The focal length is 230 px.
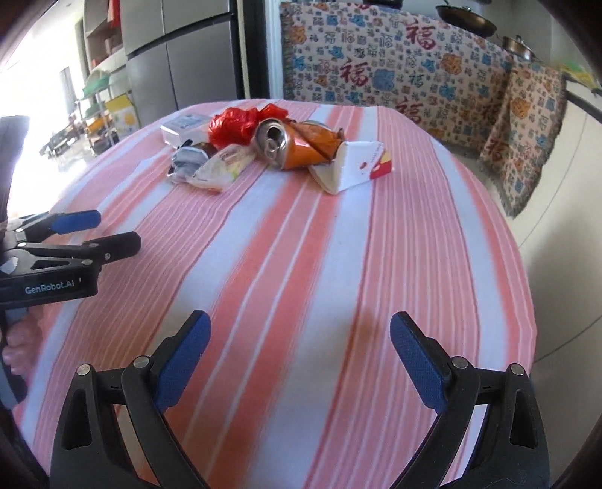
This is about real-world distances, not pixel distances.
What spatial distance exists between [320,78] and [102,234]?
945mm

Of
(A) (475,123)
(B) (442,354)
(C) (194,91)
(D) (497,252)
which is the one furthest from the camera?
(C) (194,91)

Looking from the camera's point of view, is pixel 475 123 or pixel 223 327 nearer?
pixel 223 327

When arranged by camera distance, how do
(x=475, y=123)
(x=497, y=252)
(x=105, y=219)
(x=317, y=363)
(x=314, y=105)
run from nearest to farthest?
(x=317, y=363) → (x=497, y=252) → (x=105, y=219) → (x=314, y=105) → (x=475, y=123)

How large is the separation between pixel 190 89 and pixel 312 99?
629 millimetres

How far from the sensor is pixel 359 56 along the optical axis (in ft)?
2.090

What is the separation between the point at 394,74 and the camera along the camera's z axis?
2.109ft

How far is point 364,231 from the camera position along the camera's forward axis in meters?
0.164

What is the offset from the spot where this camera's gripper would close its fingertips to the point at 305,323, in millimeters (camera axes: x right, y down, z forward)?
(3, 4, -7)

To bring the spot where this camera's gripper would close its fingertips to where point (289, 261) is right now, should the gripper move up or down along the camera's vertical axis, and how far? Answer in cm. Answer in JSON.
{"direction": "up", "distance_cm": 2.8}

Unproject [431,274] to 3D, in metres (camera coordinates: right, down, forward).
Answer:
(0.090, 0.018, 0.138)

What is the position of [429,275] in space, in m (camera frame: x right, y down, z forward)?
(0.087, 0.018, 0.137)

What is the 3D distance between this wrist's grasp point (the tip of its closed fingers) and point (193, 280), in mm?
71

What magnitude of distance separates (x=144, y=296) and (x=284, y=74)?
1.013 meters

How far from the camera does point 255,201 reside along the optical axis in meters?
0.186

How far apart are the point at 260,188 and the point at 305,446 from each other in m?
0.191

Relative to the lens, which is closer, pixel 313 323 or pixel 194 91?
pixel 313 323

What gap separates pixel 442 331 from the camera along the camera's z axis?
0.112 m

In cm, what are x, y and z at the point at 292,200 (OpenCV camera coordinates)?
(-0.5, -3.9, 18.7)

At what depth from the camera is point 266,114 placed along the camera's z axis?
7.45 inches

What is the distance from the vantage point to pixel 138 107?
1024 mm

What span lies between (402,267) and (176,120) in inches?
13.23

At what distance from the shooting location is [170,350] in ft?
0.234

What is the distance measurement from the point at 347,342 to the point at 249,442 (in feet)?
0.242

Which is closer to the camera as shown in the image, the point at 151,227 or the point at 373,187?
the point at 151,227

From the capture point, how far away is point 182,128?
24.4cm

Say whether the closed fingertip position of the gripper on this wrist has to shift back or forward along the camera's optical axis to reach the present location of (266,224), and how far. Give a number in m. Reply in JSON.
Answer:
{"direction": "forward", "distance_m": 0.040}
